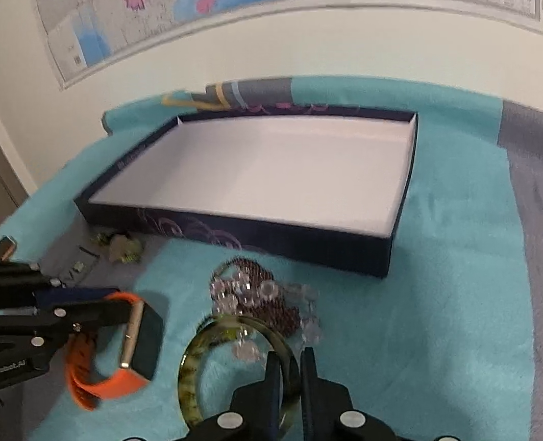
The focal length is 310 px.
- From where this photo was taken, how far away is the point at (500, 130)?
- 10.7 inches.
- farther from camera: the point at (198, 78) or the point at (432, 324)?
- The point at (198, 78).
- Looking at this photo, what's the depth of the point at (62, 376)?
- 6.1 inches.
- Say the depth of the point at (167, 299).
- 7.4 inches.
